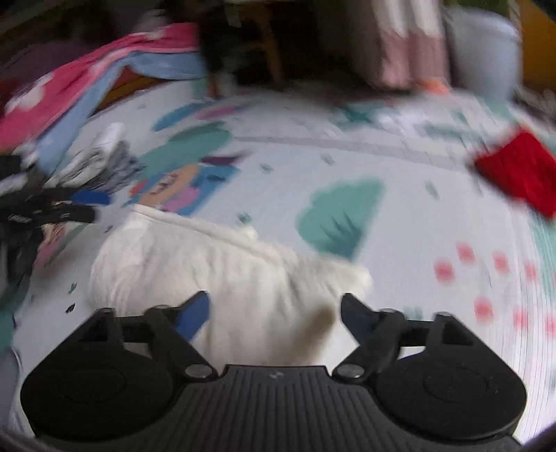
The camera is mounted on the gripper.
* **more distant: point (338, 230) or point (223, 185):** point (223, 185)
* **line length point (223, 185) to point (119, 93):** 30 inches
* **point (180, 184) depth value:** 20 inches
* **point (333, 240) range from camera:** 12 inches
* **camera range to point (119, 93):** 31 inches
* **point (424, 76) depth (from camera):** 22 inches
* **distance from point (424, 76) to point (333, 240):** 25 inches
